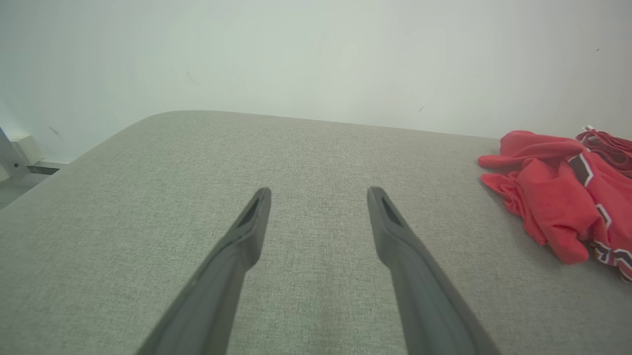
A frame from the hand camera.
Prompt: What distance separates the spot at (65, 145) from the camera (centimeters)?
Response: ~66.6 cm.

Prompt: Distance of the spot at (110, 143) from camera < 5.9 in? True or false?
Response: False.

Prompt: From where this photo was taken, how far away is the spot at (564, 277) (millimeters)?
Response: ~209 mm.

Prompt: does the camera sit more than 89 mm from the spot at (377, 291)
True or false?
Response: True.

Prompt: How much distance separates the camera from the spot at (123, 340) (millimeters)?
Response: ~149 mm.

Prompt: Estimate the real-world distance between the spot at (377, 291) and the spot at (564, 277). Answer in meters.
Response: ~0.183 m.

